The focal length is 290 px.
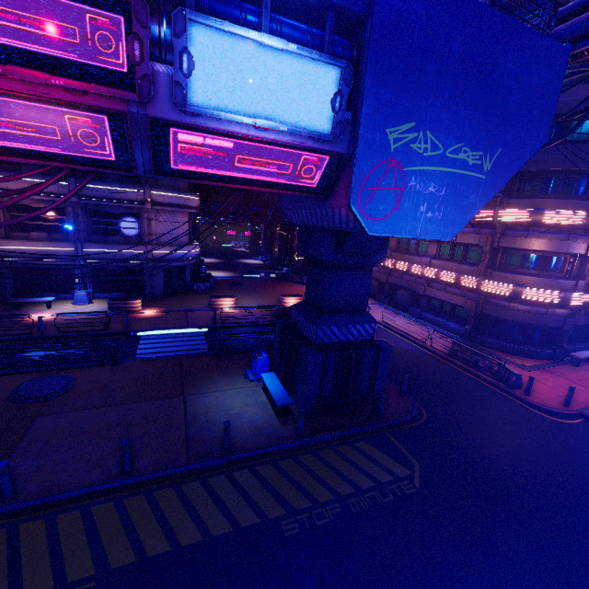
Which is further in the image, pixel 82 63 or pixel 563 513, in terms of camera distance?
pixel 563 513

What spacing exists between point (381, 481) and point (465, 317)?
696 inches

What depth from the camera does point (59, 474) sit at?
845 cm

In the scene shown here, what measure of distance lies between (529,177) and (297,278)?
24.8 m

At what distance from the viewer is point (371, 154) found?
7594mm

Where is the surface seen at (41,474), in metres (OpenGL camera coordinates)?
(-7.22, -5.14, -8.41)

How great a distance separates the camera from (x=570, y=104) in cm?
1652

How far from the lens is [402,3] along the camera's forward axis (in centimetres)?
692

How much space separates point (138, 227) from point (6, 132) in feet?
66.8

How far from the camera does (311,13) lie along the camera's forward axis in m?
7.00

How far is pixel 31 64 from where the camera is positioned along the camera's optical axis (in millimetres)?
4922

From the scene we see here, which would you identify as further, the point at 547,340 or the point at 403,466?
the point at 547,340

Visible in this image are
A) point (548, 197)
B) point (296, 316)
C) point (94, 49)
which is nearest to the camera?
point (94, 49)

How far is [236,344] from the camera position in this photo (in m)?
18.5

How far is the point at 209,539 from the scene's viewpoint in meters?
7.25

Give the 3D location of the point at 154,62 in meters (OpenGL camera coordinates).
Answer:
(-2.74, 4.53, -5.75)

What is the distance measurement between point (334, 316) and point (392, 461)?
5549mm

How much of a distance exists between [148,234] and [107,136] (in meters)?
20.4

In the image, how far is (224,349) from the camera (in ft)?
58.1

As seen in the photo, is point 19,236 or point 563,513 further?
point 19,236

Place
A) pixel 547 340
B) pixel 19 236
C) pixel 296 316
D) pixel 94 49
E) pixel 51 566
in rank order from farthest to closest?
pixel 19 236, pixel 547 340, pixel 296 316, pixel 51 566, pixel 94 49

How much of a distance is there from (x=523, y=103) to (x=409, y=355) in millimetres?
13933

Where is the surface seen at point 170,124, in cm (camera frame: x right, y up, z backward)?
(-261, 358, -621)
